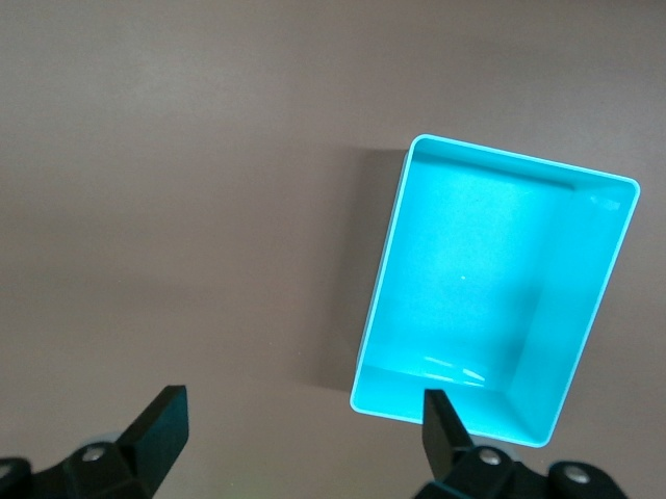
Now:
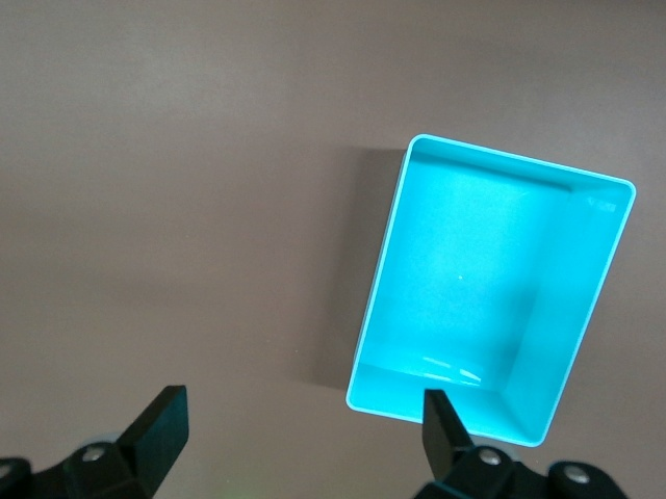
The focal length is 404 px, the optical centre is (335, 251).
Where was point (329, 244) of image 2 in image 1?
[331, 246]
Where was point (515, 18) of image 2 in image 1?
[516, 16]
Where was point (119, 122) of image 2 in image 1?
[118, 125]
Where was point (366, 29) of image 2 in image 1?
[366, 29]
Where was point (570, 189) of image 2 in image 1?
[573, 188]
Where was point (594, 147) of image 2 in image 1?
[597, 144]
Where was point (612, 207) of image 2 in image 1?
[616, 205]
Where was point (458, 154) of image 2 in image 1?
[460, 153]
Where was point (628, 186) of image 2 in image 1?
[631, 184]
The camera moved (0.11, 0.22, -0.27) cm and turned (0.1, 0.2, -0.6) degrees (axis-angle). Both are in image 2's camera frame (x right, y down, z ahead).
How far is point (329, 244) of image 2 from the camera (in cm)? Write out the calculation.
Match in image 1: (331, 246)
Lens distortion: small
With the camera's turn undone = (331, 246) rotated by (-0.1, -0.2, 0.6) degrees = (330, 247)
Shift in y = 247 - 244 = 3 px, too small to triangulate
Depth by eye ~ 53.4 cm
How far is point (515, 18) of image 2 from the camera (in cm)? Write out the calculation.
Match in image 1: (516, 16)
Lens distortion: small
With the camera's turn undone = (516, 16) rotated by (-0.1, -0.2, 0.6) degrees = (517, 19)
Shift in x = 517 - 515 = 2 px, too small to triangulate
Depth by eye ~ 47.1 cm
